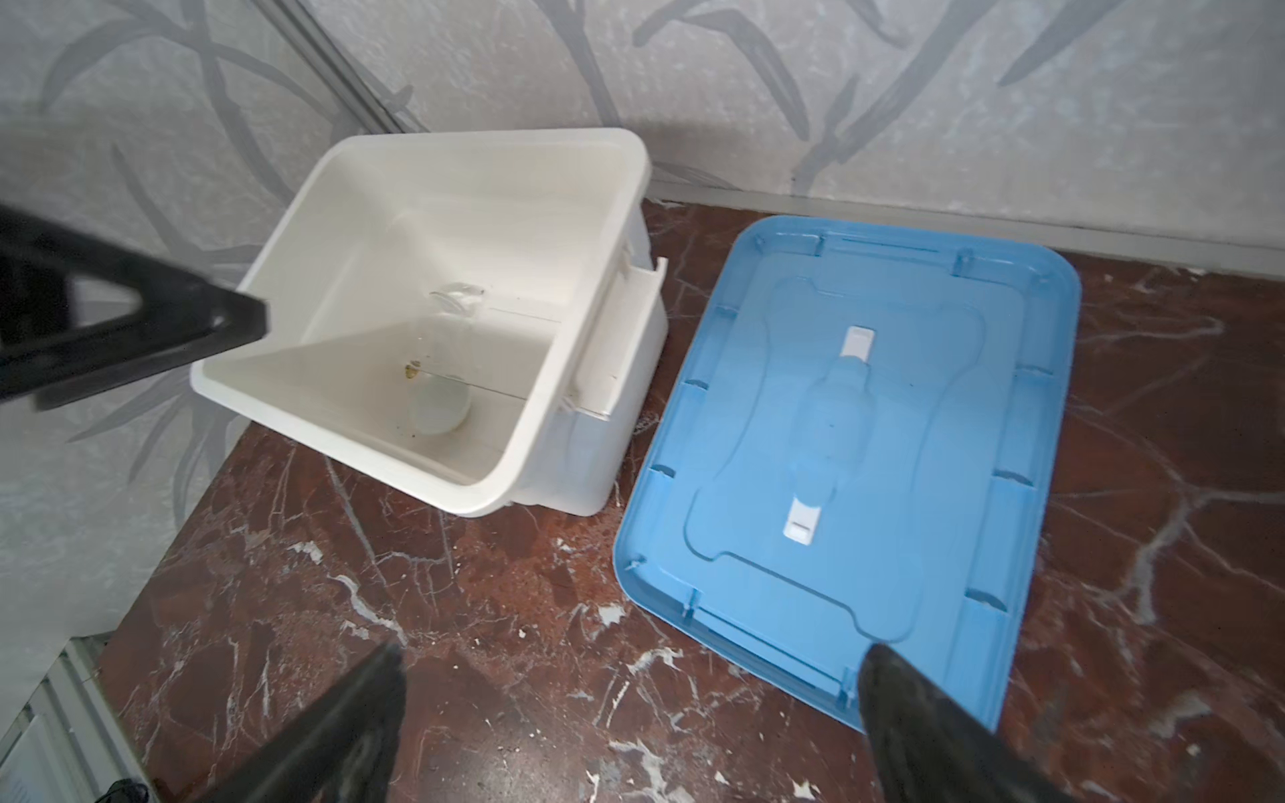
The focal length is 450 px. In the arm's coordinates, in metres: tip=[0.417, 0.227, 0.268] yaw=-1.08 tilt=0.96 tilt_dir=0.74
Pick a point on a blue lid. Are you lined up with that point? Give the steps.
Blue lid: at (836, 506)
Going straight down, the gripper lands at: (746, 643)
Gap right in the image: about 0.073 m
Gap up in the image: about 0.081 m
Image right, in the arm's axes = (cos(yaw), sin(yaw)) = (cos(-1.08), sin(-1.08)) = (0.471, -0.882)
Image up, in the arm's axes = (-sin(yaw), cos(yaw)) = (0.882, 0.471)
Move = gap right * image right + gap up * image up = 0.073 * (0.471, -0.882) + 0.081 * (0.882, 0.471) = (0.106, -0.026) m
Target = tip + move = (0.417, 0.227) + (0.106, -0.026) = (0.523, 0.201) m
Length of the move = sqrt(0.106^2 + (-0.026)^2) = 0.109 m
Lined up (within 0.02 m)? 0.109 >= 0.02, so no
